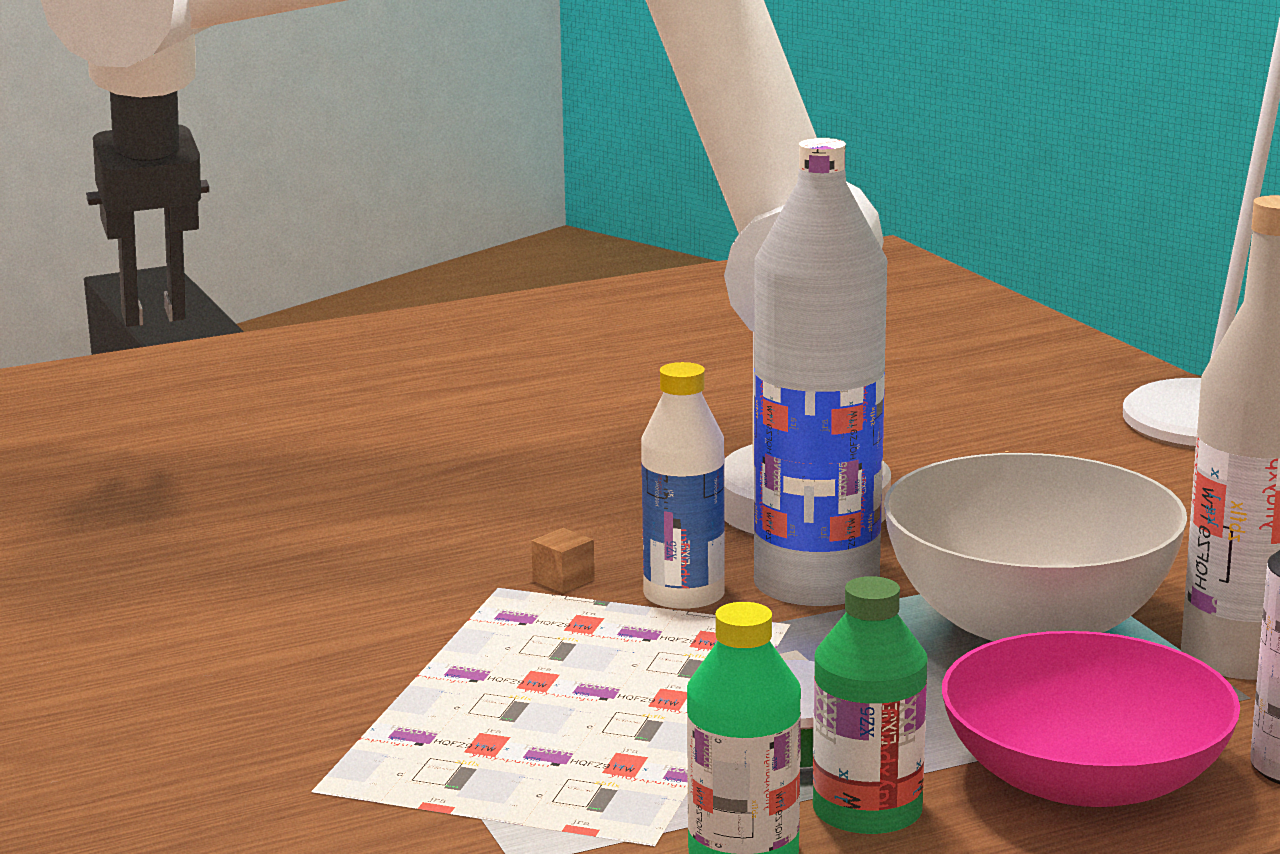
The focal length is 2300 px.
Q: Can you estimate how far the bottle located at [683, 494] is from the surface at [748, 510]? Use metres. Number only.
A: 0.14
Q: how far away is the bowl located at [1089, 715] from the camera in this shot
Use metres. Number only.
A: 1.39
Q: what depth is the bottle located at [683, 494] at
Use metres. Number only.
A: 1.54
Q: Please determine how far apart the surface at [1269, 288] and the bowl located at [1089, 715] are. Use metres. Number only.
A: 0.28
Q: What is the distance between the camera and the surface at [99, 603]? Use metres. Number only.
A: 1.59
